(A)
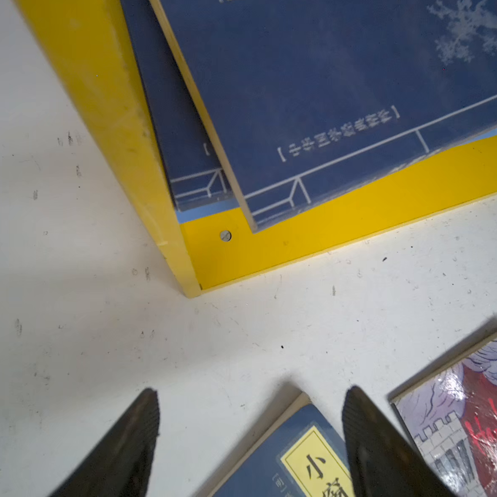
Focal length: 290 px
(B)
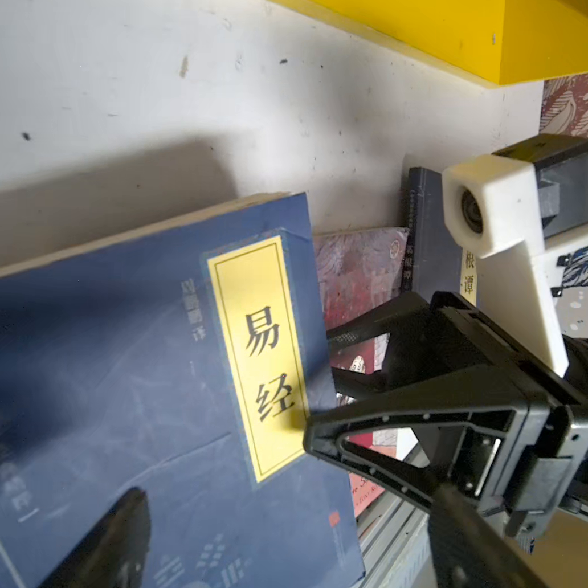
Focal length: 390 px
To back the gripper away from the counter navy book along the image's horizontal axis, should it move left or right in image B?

right

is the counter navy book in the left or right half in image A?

right

